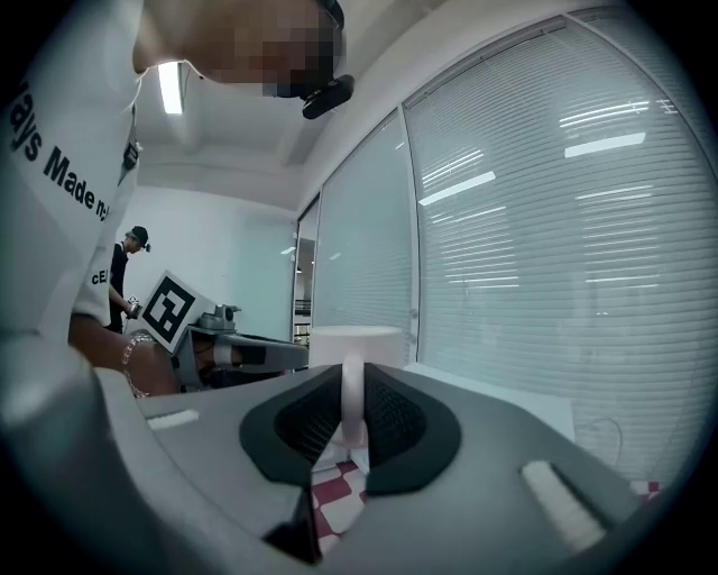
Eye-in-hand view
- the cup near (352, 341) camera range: 11.5 cm
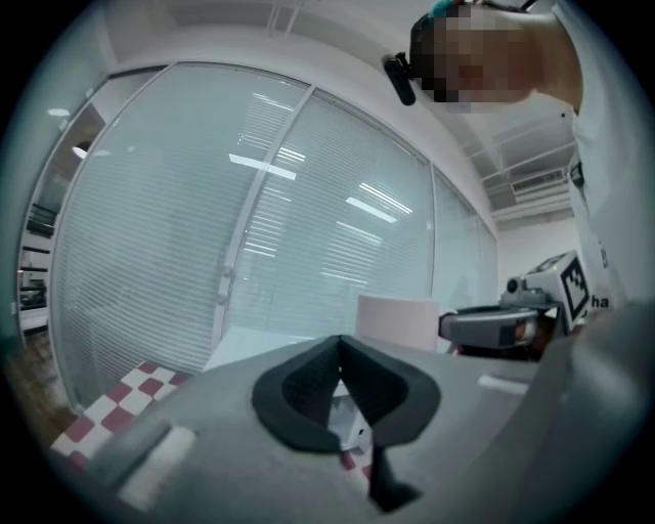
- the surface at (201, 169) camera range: 47.3 cm
